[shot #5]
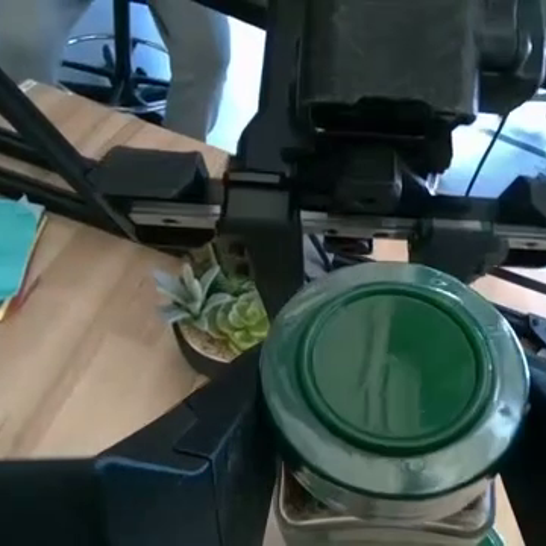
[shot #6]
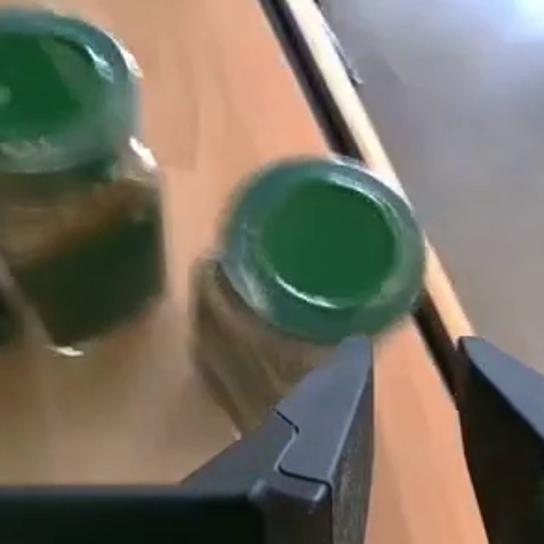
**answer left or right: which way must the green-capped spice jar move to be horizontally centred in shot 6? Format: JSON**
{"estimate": "right"}

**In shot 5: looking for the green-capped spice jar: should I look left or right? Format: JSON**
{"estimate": "right"}

